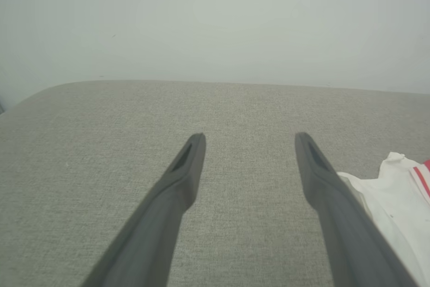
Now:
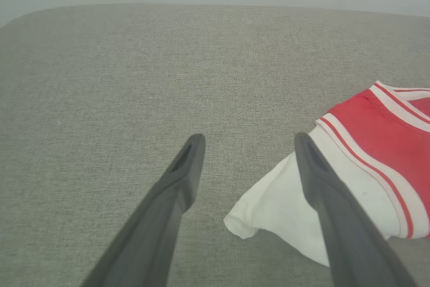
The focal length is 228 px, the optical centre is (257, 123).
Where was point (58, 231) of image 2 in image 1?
[40, 258]
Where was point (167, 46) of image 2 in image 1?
[172, 110]
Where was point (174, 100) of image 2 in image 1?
[170, 150]
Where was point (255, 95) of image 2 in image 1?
[242, 148]
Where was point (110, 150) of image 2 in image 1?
[105, 189]
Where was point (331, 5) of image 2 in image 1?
[321, 84]
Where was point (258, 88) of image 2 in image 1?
[246, 143]
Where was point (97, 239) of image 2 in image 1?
[74, 268]
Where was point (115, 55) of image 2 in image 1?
[127, 115]
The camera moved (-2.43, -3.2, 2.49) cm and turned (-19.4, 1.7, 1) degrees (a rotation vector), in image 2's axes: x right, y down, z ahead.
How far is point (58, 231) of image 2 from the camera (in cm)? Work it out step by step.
Same point in image 1: (40, 258)
Lens distortion: too large to triangulate
Depth ≈ 15.7 cm
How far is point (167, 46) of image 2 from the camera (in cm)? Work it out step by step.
Same point in image 1: (172, 110)
Lens distortion: small
Without the rotation = (172, 110) rotated by (19.4, -1.7, -1) degrees = (156, 29)
Parallax in y = 29 - 46 = -17 px
Pixels from centre = 29 - 123 = -94 px
Depth = (focal length × move down - pixels from centre × move ahead) / parallax = (228 × (-3.2) - (-94) × 2.49) / (-17) = (-729.6 - (-234.06)) / (-17) = -495.54 / (-17) = 29.1 cm
